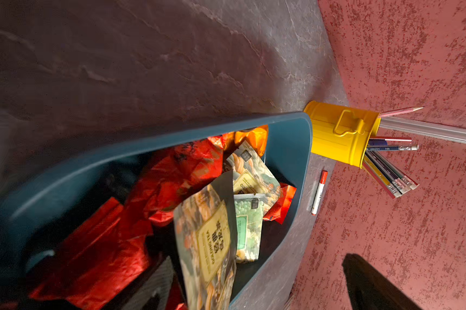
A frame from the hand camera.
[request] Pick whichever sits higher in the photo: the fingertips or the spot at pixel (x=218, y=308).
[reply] In the photo, the fingertips appear higher than the spot at pixel (x=218, y=308).
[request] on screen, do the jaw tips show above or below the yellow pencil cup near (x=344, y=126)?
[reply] The jaw tips appear below the yellow pencil cup near (x=344, y=126) in the picture.
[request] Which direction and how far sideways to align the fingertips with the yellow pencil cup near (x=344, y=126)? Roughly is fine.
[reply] 13 centimeters right to line up with the yellow pencil cup near (x=344, y=126).
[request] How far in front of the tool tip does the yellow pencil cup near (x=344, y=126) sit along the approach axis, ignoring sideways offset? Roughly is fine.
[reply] Estimated 21 centimeters.
